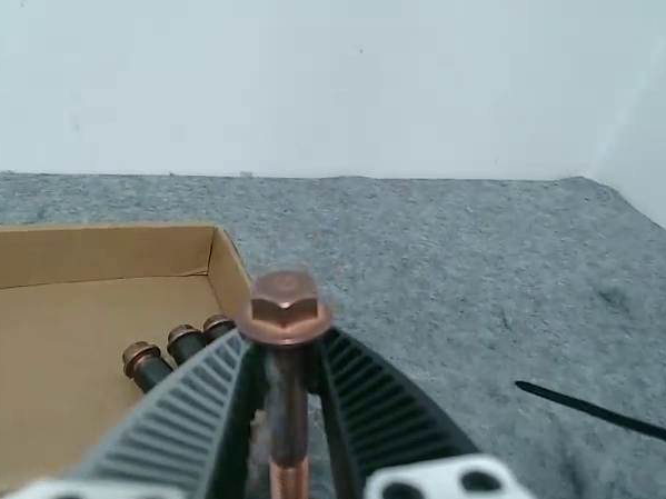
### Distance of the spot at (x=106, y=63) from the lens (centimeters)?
37.1

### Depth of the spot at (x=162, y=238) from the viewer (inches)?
12.3

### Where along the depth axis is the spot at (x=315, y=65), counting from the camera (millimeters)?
445

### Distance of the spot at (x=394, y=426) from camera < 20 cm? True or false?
true

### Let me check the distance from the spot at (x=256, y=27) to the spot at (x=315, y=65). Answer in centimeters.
6.4

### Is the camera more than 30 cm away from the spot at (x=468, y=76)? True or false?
true

